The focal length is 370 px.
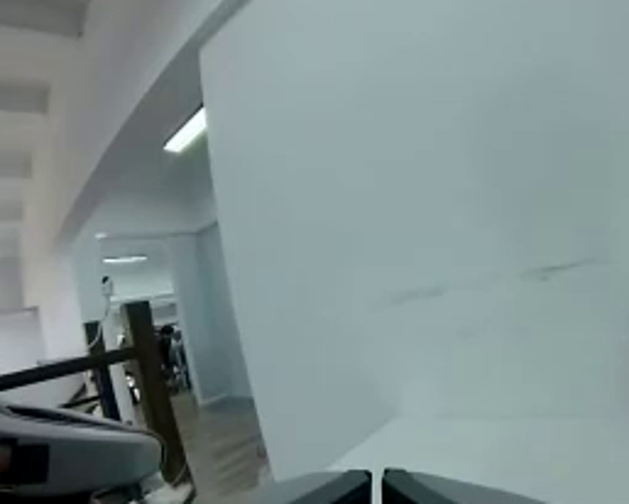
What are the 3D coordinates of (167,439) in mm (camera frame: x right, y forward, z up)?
(-923, 2042, -1104)

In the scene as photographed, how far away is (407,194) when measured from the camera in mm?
776

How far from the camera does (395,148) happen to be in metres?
0.79

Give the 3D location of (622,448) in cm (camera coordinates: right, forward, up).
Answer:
(45.2, 38.3, -28.8)

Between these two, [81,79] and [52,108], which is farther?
[52,108]

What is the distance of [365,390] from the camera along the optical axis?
2.863 feet

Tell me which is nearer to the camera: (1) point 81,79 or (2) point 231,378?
(1) point 81,79

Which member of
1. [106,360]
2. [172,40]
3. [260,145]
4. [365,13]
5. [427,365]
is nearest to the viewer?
[427,365]

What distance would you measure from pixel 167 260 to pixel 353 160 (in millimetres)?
4626

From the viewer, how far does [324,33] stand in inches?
36.56

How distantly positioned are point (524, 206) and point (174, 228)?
4.84 metres

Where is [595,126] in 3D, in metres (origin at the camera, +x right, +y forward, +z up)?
(0.466, 0.509, 0.230)

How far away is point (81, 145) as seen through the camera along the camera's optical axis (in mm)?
2444

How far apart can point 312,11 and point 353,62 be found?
25.0 cm

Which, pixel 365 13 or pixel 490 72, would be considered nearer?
pixel 490 72

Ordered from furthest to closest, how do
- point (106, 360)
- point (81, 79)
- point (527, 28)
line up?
point (81, 79) → point (106, 360) → point (527, 28)

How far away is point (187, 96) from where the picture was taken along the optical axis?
66.82 inches

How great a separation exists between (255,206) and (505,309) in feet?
2.56

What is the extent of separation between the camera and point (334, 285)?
930 millimetres

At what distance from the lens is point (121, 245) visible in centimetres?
472.1

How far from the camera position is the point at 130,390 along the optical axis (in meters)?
4.19

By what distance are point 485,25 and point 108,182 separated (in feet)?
8.39

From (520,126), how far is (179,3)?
57.29 inches
